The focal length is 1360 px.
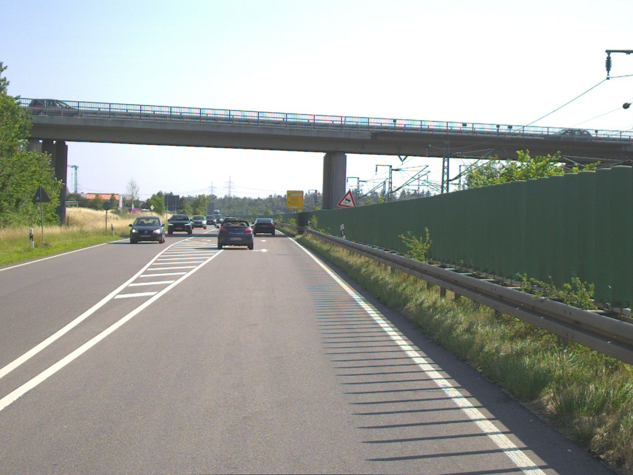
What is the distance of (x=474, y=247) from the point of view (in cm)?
2097

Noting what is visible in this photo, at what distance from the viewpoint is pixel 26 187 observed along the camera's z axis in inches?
2572

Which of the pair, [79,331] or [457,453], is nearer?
[457,453]

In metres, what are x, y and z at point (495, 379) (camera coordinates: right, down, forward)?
(1.75, 1.37, 13.30)

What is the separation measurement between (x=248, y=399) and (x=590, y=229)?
3.71 metres

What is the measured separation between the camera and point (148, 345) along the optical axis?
16181 mm

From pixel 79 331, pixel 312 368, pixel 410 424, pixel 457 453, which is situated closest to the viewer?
pixel 457 453

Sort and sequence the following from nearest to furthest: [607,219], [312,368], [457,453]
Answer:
[457,453], [607,219], [312,368]

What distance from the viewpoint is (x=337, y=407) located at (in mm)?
11019

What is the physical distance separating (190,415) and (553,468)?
10.6ft

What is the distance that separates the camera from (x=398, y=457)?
900 centimetres

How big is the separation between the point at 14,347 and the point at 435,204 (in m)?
12.8

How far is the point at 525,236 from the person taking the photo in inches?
640

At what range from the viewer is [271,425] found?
1008 cm

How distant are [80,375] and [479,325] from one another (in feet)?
24.4

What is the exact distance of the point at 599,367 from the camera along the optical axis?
42.9ft

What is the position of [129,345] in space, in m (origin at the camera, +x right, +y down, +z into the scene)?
(-2.25, 1.29, 16.30)

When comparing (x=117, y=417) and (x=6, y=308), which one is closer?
(x=117, y=417)

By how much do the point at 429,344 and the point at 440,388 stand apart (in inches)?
171

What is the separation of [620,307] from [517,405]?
136cm

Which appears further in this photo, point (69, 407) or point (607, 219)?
point (607, 219)

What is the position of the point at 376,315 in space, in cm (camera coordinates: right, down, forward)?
(94, 122, 2143)

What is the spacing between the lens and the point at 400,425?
10214 mm
